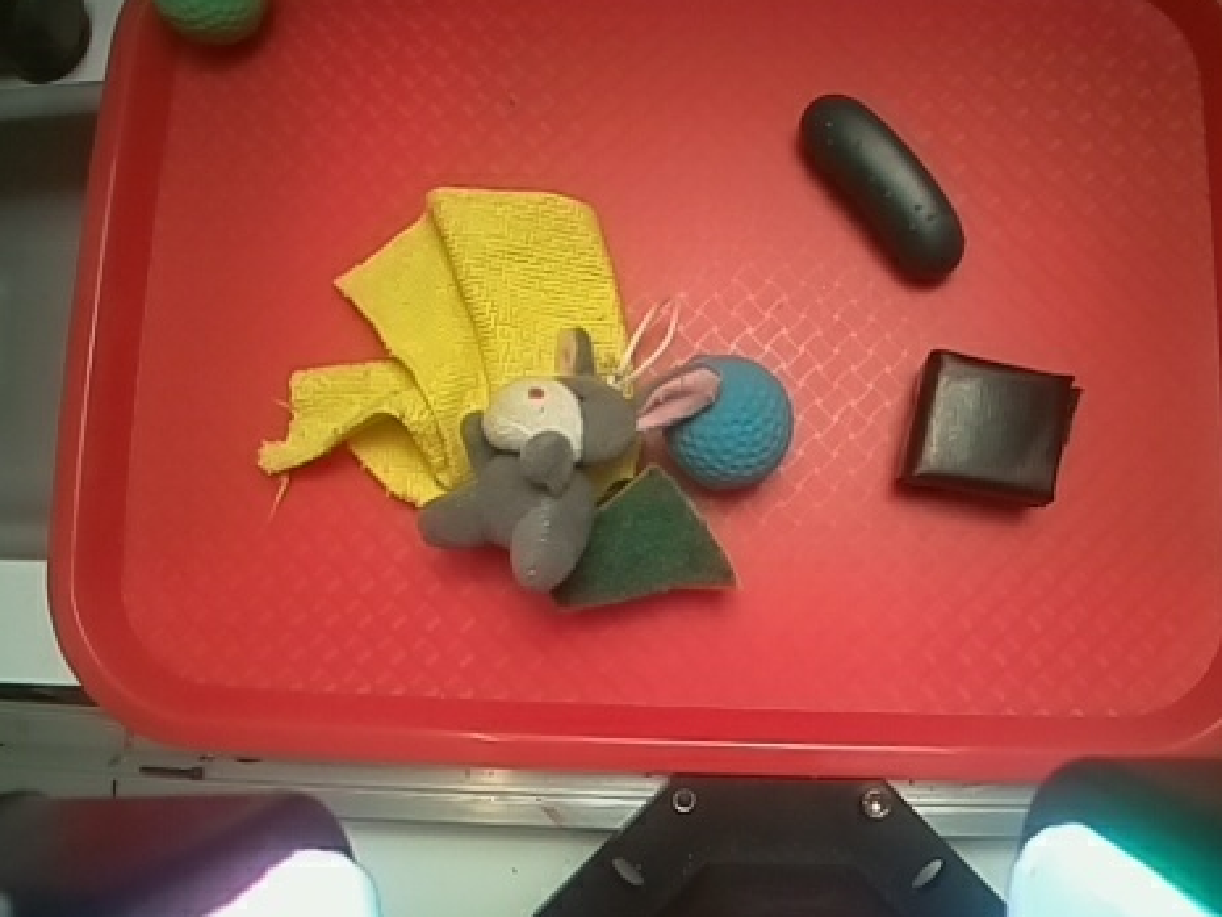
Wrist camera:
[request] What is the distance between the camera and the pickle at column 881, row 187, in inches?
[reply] 11.0
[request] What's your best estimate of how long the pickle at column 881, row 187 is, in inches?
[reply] 2.8
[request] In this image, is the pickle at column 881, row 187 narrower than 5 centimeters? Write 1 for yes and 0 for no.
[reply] 1
